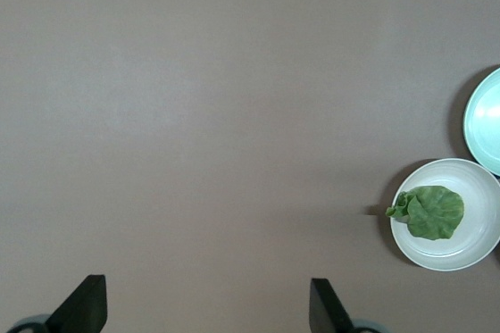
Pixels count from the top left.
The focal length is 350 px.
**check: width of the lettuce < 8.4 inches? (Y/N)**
Y.

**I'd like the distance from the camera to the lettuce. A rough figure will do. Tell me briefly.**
23 inches or so.

